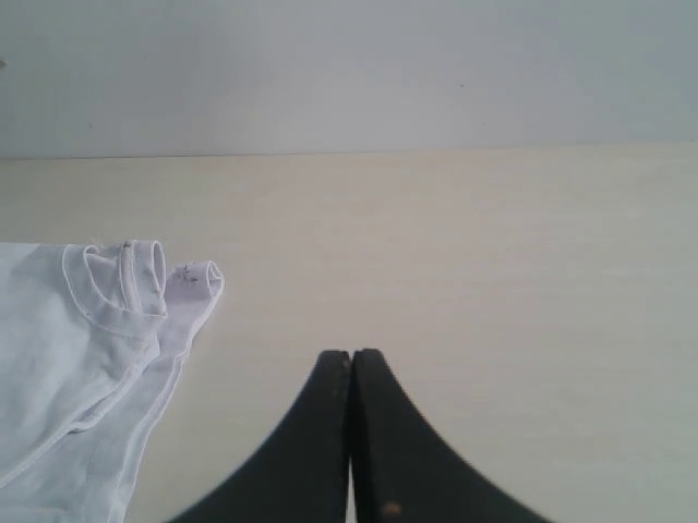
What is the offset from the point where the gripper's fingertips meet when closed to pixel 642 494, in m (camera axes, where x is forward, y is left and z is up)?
(0.165, -0.156, -0.102)

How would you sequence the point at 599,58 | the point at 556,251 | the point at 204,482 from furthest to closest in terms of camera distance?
the point at 599,58 > the point at 556,251 > the point at 204,482

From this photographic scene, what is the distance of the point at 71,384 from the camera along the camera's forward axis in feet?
1.144

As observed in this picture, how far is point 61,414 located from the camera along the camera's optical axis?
327mm

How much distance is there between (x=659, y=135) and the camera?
637 millimetres

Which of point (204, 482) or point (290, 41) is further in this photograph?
point (290, 41)

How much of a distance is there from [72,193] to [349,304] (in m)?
0.368

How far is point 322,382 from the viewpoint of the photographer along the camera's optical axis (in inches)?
3.86

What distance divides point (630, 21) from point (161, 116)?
0.529 meters

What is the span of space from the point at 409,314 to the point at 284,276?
0.114 meters

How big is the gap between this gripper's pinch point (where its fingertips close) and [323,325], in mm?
287

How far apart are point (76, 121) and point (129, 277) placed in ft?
1.184

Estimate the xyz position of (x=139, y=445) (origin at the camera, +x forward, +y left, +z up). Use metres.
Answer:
(0.321, 0.123, -0.121)

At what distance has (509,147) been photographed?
65.8 cm

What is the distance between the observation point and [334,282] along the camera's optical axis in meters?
0.448

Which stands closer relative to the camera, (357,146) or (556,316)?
(556,316)

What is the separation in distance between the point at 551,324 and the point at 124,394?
30.0cm

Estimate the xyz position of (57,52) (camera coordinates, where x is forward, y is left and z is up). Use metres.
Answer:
(0.612, 0.327, 0.211)

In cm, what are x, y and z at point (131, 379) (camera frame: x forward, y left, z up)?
(36.1, 14.4, -9.3)

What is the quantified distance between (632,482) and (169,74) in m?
0.582

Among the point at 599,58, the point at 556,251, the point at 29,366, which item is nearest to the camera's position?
the point at 29,366

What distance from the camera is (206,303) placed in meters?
0.426

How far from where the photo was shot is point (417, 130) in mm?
649

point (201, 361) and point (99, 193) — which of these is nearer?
point (201, 361)

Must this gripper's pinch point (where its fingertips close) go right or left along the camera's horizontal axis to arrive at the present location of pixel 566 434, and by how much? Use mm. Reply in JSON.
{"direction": "right", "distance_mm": 129}

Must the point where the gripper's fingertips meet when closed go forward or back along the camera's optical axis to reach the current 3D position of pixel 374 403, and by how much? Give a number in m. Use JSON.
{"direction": "back", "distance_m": 0.029}

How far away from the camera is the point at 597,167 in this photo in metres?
0.610
